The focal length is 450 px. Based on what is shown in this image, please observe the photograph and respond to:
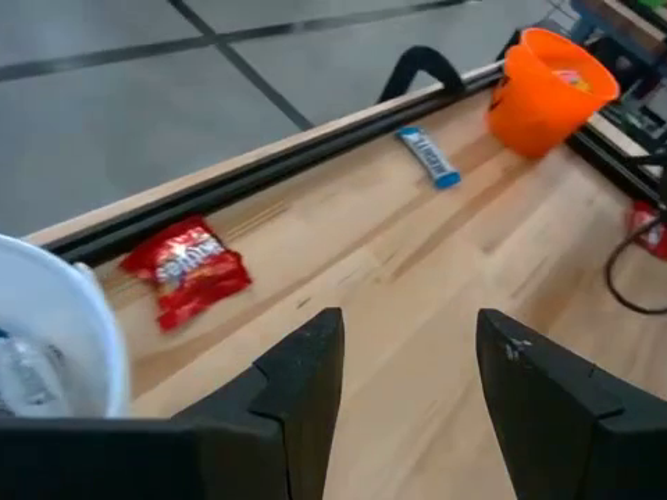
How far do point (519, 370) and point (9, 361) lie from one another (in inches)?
9.49

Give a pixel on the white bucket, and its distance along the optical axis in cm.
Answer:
(11, 346), 22.7 cm

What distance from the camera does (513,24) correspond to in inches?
140.96

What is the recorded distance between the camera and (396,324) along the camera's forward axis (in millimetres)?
371

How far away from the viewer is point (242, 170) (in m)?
0.395

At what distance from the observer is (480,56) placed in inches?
115.70

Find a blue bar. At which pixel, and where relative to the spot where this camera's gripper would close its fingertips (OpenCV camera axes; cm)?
(428, 157), offset (8.8, -12.5, 39.6)

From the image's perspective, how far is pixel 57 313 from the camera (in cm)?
21.6

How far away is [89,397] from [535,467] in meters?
0.222

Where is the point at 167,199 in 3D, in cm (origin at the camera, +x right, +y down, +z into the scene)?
(-12.5, -3.8, 35.5)

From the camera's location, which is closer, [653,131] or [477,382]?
[477,382]

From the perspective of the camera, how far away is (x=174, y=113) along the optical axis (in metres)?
1.711

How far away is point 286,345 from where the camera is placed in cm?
8.3

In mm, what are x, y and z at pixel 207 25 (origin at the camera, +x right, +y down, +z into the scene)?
(-576, -1036, 2134)

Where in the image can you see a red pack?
(185, 271)

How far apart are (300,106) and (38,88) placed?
93.4 centimetres

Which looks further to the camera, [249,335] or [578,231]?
[578,231]

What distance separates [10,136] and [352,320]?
4.943 ft

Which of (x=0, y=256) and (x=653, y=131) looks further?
(x=653, y=131)

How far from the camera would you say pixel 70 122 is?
5.036 feet
